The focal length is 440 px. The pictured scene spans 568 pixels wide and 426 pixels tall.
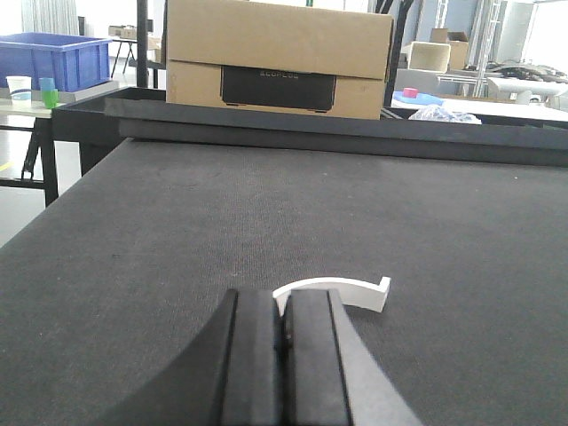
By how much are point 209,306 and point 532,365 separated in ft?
0.869

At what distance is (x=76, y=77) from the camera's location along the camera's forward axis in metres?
1.492

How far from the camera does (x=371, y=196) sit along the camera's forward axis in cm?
70.1

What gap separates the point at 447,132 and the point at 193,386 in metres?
0.968

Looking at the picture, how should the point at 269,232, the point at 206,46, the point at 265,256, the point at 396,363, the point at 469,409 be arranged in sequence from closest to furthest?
the point at 469,409, the point at 396,363, the point at 265,256, the point at 269,232, the point at 206,46

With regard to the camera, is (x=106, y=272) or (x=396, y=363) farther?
(x=106, y=272)

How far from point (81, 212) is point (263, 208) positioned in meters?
0.237

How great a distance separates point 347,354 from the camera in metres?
0.086

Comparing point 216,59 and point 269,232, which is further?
point 216,59

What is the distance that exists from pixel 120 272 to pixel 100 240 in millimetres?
80

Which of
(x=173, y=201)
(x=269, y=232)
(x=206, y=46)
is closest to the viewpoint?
(x=269, y=232)

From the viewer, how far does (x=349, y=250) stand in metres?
0.511

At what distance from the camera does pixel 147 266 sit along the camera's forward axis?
1.454 feet

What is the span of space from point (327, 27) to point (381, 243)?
540mm

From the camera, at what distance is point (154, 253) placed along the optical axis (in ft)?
1.546

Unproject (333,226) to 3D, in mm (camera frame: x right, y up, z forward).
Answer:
(77, -42, 574)

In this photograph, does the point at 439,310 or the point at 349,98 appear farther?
the point at 349,98

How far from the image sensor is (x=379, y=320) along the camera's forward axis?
0.387 meters

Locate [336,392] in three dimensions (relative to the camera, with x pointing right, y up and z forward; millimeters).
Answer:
(11, -34, 75)

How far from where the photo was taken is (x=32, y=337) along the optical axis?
0.333 m

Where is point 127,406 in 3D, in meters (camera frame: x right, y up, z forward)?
(-0.023, -0.034, 0.070)

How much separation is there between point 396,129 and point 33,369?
2.652ft

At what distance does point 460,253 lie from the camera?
1.743 ft
